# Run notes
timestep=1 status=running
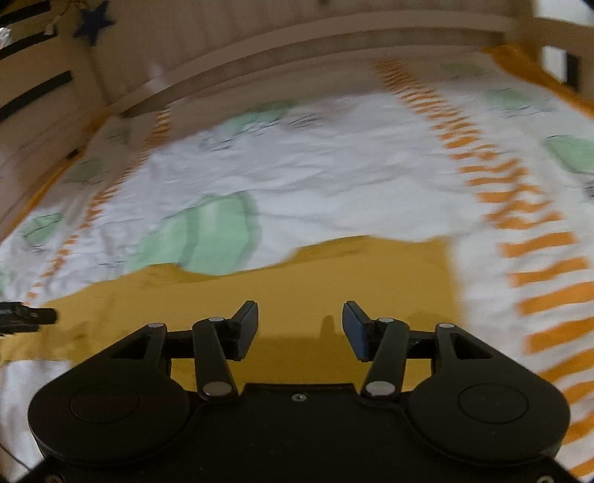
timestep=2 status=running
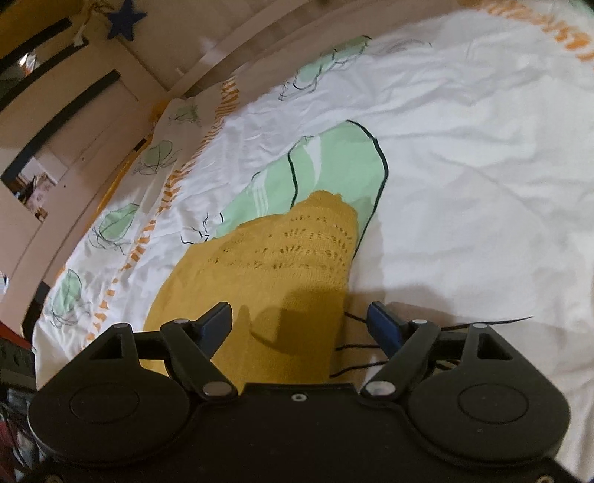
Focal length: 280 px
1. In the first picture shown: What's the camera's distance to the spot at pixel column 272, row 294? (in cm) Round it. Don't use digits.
twenty-five centimetres
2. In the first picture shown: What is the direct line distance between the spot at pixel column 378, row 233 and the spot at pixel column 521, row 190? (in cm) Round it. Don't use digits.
nineteen centimetres
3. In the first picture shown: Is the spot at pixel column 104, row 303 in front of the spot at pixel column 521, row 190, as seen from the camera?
no
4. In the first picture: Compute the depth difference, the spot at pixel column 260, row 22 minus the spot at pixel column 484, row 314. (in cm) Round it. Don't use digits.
sixty-one centimetres
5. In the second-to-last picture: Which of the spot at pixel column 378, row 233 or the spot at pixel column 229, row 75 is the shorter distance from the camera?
the spot at pixel column 378, row 233
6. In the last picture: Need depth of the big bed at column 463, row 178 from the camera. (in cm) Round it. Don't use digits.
sixteen centimetres
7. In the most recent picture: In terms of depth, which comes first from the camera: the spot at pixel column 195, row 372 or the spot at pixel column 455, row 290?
the spot at pixel column 195, row 372
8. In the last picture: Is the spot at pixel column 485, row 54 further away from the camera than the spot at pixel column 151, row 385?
yes
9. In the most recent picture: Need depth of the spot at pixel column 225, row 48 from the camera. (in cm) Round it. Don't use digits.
eighty-seven centimetres
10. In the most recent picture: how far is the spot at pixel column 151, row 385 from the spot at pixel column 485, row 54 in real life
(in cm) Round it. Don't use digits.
forty-one centimetres
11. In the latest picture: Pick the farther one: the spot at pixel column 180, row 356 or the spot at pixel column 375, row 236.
the spot at pixel column 375, row 236
